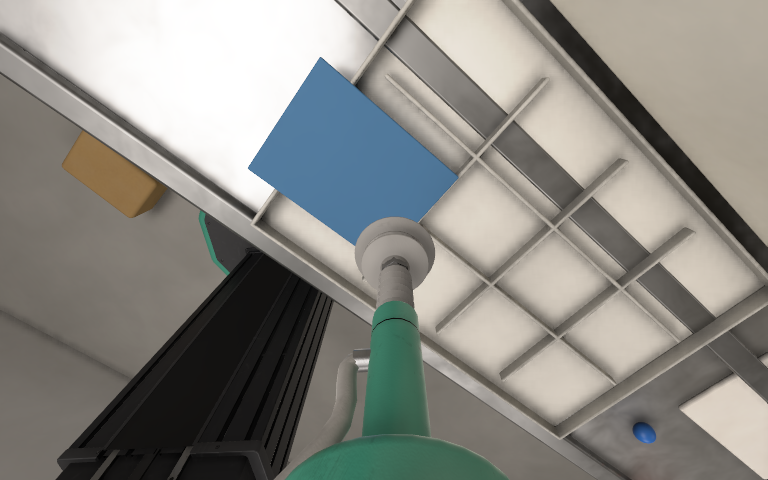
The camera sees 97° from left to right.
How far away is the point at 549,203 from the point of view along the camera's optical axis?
1.136 ft

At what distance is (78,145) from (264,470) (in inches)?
46.53

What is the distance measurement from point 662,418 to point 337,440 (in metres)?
0.586

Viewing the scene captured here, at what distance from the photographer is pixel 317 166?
1.041 feet

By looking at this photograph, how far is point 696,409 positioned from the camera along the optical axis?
0.453 meters

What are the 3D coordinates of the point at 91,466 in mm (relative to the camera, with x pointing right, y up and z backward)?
(-380, -295, -443)

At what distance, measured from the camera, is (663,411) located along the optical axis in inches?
18.37

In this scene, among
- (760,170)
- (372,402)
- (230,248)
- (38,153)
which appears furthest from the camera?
(38,153)

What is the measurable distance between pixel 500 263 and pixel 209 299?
69.9cm

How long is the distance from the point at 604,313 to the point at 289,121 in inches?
15.76

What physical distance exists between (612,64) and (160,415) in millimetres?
685

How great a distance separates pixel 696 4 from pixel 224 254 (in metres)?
1.120

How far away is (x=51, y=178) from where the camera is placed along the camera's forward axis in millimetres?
1241

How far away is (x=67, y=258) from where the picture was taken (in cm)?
137.0

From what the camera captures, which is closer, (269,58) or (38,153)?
(269,58)

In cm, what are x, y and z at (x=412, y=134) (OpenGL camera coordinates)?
(2.7, 10.0, -32.3)

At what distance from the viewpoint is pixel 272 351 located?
60.9 centimetres

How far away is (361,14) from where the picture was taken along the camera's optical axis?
0.285 meters

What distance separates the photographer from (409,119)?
0.318 m

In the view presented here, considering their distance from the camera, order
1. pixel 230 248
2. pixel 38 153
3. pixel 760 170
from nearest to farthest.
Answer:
pixel 760 170 < pixel 230 248 < pixel 38 153

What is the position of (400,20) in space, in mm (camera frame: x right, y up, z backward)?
(14, 181, -281)

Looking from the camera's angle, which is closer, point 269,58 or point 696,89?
point 696,89
